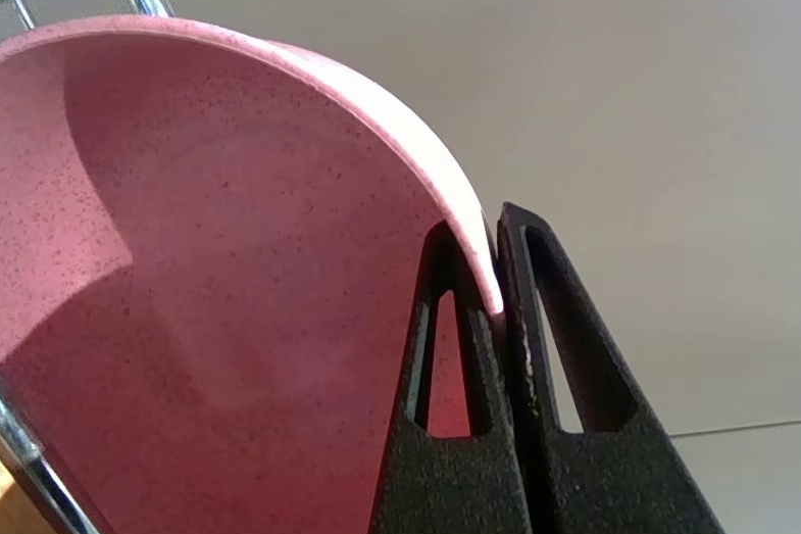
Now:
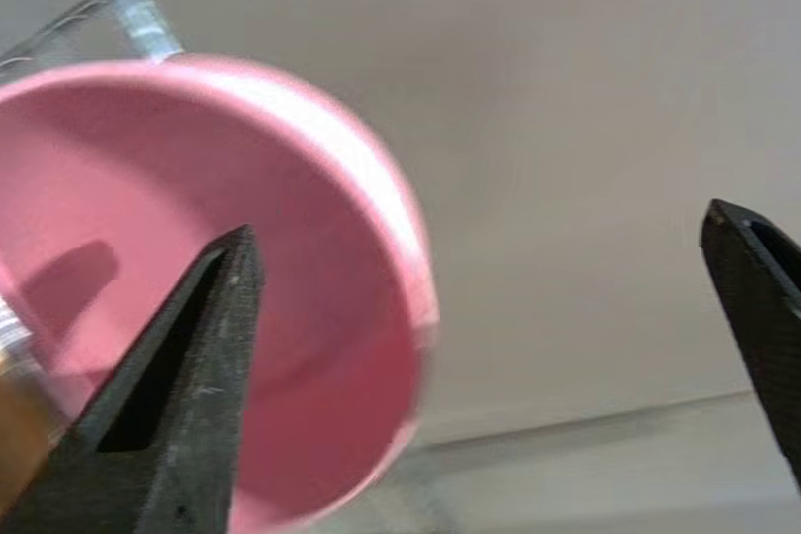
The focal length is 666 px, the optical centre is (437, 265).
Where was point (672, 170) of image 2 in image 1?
[655, 208]
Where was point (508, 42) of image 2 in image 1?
[506, 59]
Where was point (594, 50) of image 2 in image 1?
[593, 78]
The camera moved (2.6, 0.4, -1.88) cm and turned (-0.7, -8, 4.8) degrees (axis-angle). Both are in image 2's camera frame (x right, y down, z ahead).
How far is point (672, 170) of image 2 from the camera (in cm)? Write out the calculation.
Same point in image 1: (655, 208)
Lens distortion: small
Corrected for the turn = (655, 208) rotated by (0.7, 8, -4.8) degrees = (758, 173)
Disparity in x = 758 − 672 = 86 px
Pixels from centre = 758 − 437 = 321 px
Depth = (focal length × move right − pixels from centre × move ahead) ÷ disparity = (666 × 2.6 − 321 × (-1.88)) ÷ 86 = (1731.6 − (-603.48)) ÷ 86 = 2335.08 ÷ 86 = 27.2 cm
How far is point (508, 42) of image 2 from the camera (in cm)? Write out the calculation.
Same point in image 1: (506, 59)
Lens distortion: small
Corrected for the turn = (506, 59) rotated by (0.7, 8, -4.8) degrees = (584, 36)
Disparity in x = 584 − 508 = 76 px
Pixels from centre = 584 − 437 = 147 px
Depth = (focal length × move right − pixels from centre × move ahead) ÷ disparity = (666 × 2.6 − 147 × (-1.88)) ÷ 76 = (1731.6 − (-276.36)) ÷ 76 = 2007.96 ÷ 76 = 26.4 cm
